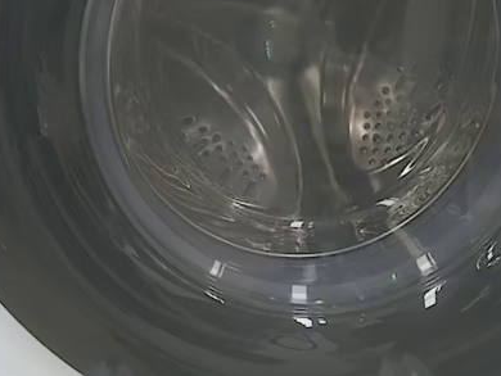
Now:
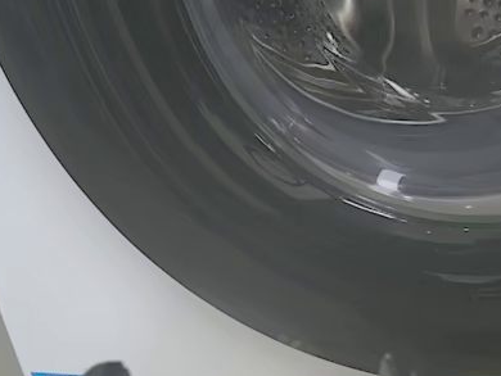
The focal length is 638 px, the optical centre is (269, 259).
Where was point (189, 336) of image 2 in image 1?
out of view
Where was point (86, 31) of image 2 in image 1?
[32, 217]
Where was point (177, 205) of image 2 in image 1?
[117, 345]
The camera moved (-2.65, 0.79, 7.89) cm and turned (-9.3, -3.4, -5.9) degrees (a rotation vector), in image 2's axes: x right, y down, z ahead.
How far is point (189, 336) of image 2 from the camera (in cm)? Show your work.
In image 1: out of view, so can't triangulate
Estimated depth ~ 45.3 cm
